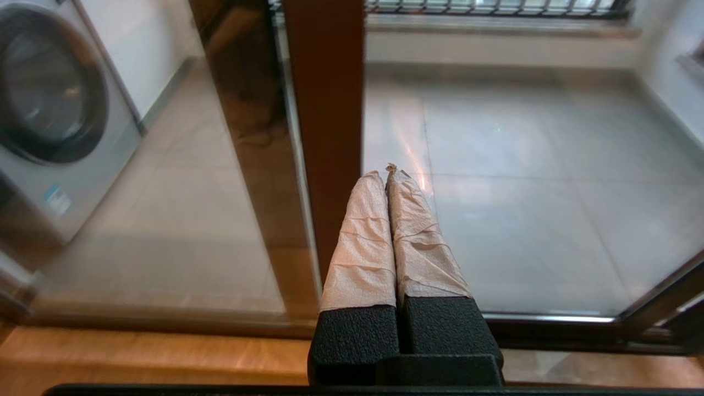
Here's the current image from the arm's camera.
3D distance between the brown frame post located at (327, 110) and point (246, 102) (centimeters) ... 11
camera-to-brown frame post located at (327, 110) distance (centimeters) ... 40
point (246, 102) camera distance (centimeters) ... 44
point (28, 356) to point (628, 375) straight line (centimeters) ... 162
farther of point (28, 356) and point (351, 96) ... point (28, 356)
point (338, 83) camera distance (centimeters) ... 37
